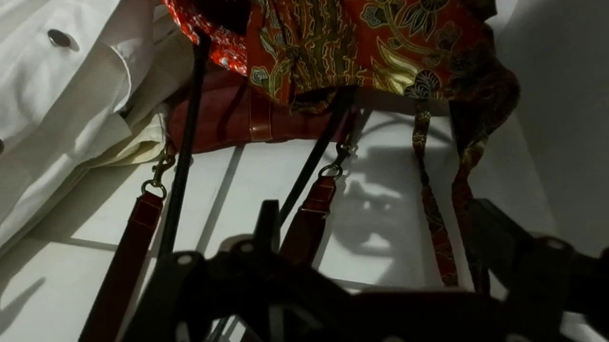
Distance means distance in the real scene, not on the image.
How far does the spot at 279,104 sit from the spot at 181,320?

about 30.7 cm

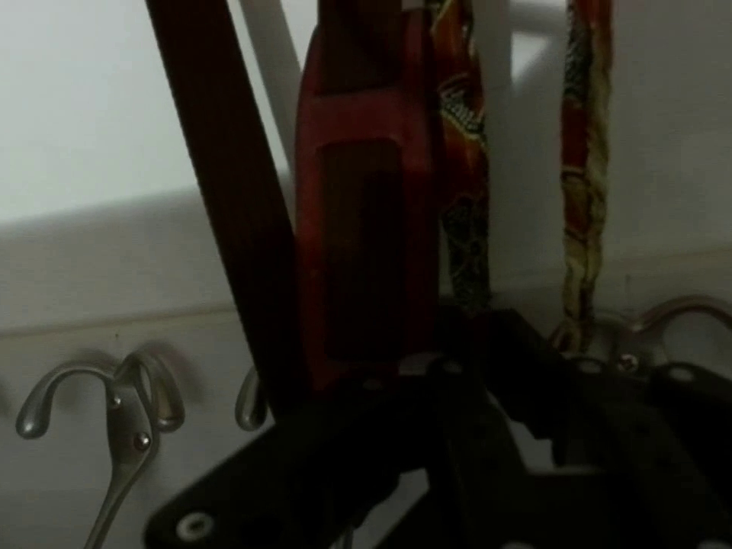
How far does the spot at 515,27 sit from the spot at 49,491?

about 25.3 cm

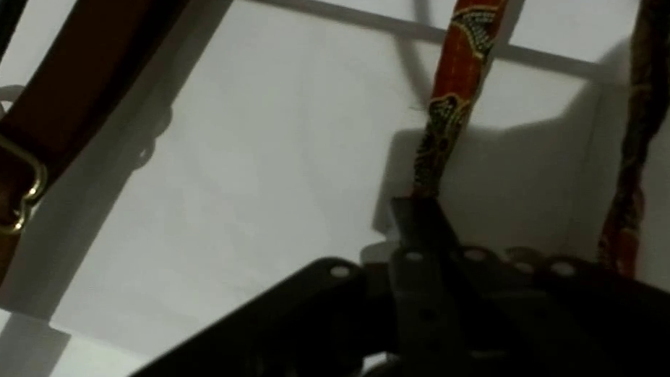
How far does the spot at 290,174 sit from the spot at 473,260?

about 8.6 cm

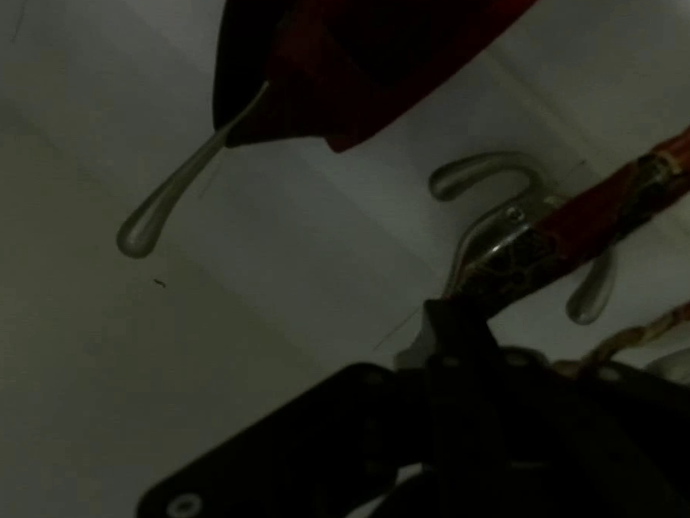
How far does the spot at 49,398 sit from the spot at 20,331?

about 2.5 cm

